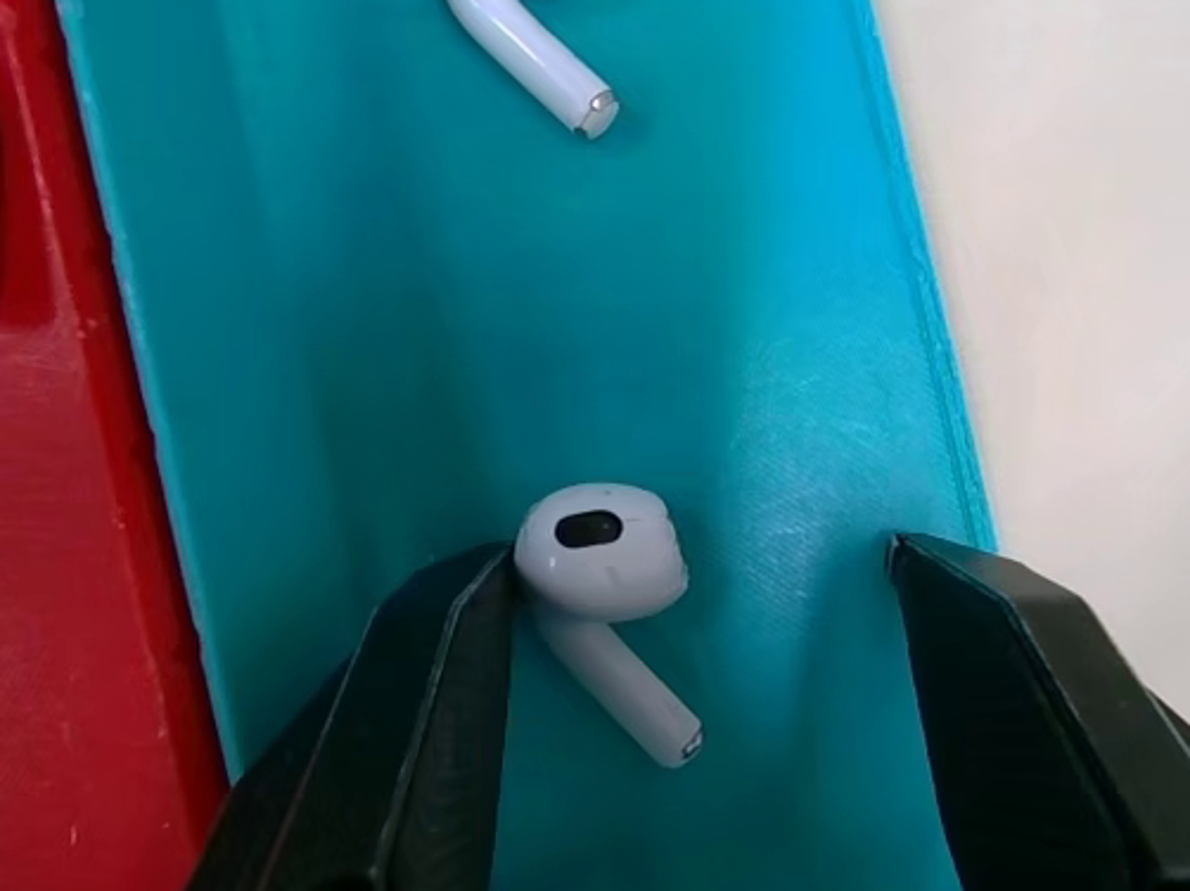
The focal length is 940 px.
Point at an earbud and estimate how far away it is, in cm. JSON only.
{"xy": [605, 577], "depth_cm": 9.1}
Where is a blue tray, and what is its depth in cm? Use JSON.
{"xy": [333, 356], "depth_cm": 9.8}
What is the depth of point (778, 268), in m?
0.106
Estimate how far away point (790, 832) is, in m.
0.105
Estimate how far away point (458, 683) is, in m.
0.073
